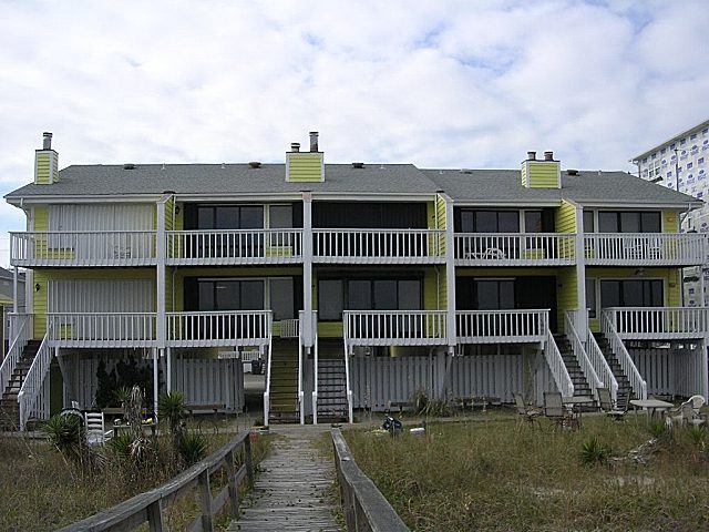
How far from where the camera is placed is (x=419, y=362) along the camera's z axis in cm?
2798

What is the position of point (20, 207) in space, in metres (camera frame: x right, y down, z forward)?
(-10.91, -1.90, 28.17)

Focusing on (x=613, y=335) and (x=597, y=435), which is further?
(x=613, y=335)

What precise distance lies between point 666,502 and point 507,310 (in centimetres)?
1674

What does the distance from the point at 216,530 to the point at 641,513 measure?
4.79 m

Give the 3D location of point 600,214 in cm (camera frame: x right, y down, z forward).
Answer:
(861, -180, 3012)

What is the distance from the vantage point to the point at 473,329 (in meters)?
27.5

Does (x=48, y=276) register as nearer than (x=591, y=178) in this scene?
Yes

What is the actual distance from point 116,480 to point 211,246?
53.9ft

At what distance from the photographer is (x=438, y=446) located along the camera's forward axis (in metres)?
14.4

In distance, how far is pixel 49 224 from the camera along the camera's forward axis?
2803 cm

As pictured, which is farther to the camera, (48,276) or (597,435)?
(48,276)

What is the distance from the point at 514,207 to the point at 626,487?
19.1 metres

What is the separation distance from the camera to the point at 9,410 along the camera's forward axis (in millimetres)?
23797

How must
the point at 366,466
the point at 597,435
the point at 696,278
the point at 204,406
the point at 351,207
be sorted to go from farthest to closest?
the point at 696,278 > the point at 351,207 > the point at 204,406 > the point at 597,435 > the point at 366,466

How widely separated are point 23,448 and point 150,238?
12.1 metres

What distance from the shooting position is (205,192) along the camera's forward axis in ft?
90.8

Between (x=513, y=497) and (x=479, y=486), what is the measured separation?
3.12 ft

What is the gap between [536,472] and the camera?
12812 mm

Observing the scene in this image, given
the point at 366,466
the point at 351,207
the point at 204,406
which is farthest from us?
the point at 351,207

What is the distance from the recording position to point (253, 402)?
102 ft

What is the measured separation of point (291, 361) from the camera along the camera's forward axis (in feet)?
88.4

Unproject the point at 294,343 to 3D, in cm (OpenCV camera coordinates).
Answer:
(-196, 250, 2795)
